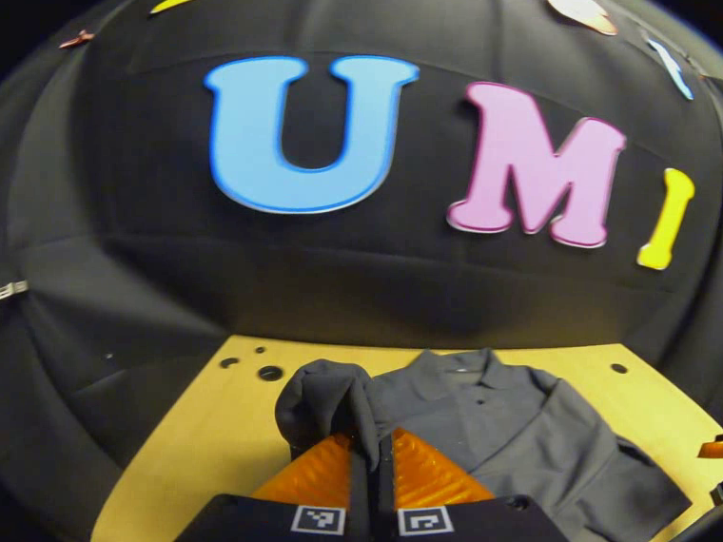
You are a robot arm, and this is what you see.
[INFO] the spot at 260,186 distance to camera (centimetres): 44.2
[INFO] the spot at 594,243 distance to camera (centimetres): 49.6
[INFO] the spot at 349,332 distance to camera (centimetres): 61.3
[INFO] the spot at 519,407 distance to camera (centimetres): 43.7
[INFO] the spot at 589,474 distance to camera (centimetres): 24.7
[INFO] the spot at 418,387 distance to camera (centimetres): 49.9
